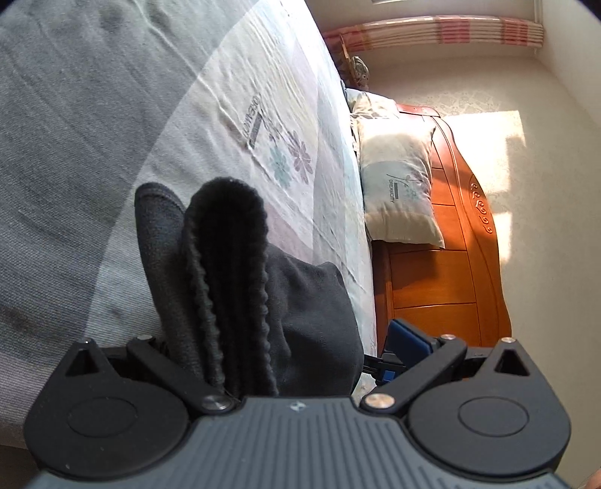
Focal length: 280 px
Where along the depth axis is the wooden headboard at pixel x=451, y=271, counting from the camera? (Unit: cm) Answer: 114.0 cm
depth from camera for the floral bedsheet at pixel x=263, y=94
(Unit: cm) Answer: 38.5 cm
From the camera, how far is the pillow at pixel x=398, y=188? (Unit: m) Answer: 1.118 m
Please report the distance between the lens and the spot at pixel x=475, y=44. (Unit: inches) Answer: 66.0 in
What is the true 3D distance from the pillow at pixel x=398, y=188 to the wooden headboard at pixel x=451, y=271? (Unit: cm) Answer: 45.0 cm
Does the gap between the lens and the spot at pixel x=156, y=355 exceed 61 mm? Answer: Yep
